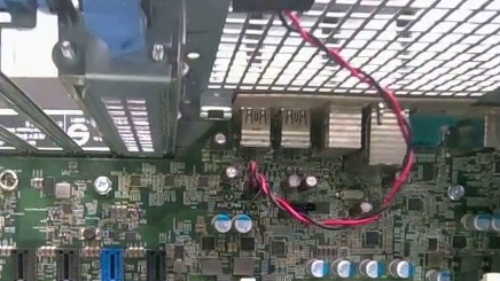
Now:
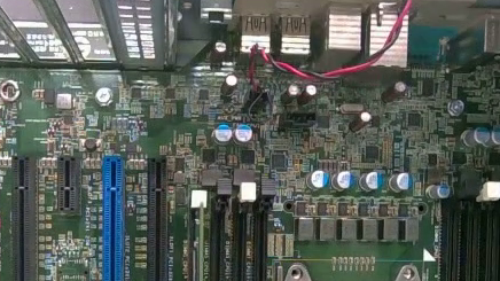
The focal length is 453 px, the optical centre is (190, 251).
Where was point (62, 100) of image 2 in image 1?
[61, 189]
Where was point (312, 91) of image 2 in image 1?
[312, 182]
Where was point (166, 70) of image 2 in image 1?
[166, 157]
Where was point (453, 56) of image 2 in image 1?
[453, 142]
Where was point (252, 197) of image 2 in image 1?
out of view
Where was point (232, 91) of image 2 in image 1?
[231, 180]
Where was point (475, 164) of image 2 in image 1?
[475, 248]
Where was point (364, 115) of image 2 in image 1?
[364, 205]
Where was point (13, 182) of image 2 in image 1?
[12, 274]
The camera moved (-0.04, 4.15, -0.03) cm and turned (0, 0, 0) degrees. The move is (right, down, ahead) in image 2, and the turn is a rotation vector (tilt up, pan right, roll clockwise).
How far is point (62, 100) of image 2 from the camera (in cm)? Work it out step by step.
Match in image 1: (61, 189)
Lens distortion: small
Corrected for the turn = (61, 189) rotated by (0, 0, 0) degrees = (61, 189)
Shift in y = 189 − 100 = 89 px
Pixels from centre = 189 − 251 = -62 px
Depth = (focal length × move down − pixels from centre × move ahead) / shift = (453 × 4.15 − (-62) × (-0.03)) / 89 = (1879.95 − 1.86) / 89 = 1878.09 / 89 = 21.1 cm
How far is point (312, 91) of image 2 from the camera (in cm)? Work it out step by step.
Match in image 1: (312, 182)
Lens distortion: small
Corrected for the turn = (312, 182) rotated by (0, 0, 0) degrees = (312, 182)
Shift in y = 182 − 91 = 91 px
Pixels from centre = 182 − 251 = -69 px
Depth = (focal length × move down − pixels from centre × move ahead) / shift = (453 × 4.15 − (-69) × (-0.03)) / 91 = (1879.95 − 2.07) / 91 = 1877.88 / 91 = 20.6 cm
